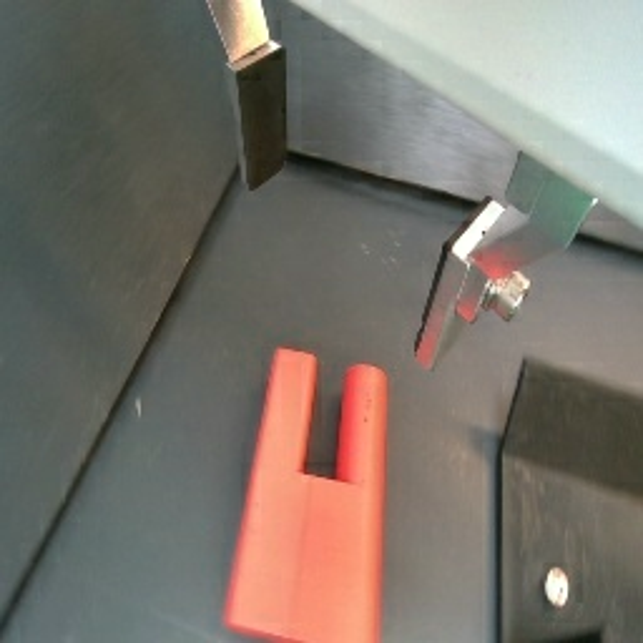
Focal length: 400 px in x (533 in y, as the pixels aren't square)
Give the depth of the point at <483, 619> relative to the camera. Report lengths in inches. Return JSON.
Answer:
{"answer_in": 7.1}
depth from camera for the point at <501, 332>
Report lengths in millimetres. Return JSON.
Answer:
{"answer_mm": 253}
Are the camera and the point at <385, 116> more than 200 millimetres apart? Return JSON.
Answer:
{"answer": true}
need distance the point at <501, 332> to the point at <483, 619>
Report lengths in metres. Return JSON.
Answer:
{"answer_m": 0.130}
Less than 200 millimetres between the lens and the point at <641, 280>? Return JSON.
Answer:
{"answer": false}
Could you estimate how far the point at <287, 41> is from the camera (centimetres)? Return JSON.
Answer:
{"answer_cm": 30.5}
